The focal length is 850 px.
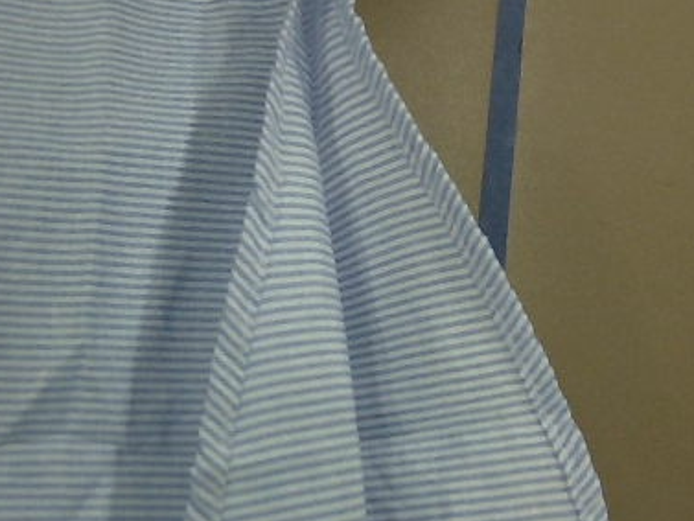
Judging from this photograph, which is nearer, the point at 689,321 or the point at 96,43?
the point at 96,43

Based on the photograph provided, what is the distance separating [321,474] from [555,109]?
157 millimetres

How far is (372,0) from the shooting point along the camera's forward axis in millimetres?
276

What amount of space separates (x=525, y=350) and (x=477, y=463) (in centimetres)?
2.8

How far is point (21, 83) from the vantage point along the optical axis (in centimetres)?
22.8

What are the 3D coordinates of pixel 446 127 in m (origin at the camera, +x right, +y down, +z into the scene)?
(0.031, -0.042, 0.270)

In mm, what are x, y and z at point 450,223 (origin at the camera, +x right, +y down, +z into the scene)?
(25, -9, 206)

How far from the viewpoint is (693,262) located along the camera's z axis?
283 millimetres

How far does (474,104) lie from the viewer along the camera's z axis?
0.275 meters

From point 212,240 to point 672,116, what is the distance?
169mm

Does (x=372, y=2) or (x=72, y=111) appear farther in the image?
(x=372, y=2)

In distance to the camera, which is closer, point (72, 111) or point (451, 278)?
point (451, 278)

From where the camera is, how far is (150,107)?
0.237m

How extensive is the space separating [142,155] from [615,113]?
15.9cm

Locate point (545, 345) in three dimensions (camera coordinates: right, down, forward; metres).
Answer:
(0.059, 0.025, 0.257)

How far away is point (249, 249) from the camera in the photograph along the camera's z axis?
0.192 m

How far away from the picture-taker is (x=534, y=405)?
0.201 m

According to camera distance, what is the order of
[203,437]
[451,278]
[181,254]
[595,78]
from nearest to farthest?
[203,437], [451,278], [181,254], [595,78]

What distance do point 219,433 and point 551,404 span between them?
0.077 m

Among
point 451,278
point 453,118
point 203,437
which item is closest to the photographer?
point 203,437

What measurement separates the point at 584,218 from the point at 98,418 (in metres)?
0.162

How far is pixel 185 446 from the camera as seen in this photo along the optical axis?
21.2 centimetres

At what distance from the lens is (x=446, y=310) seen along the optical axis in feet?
0.670
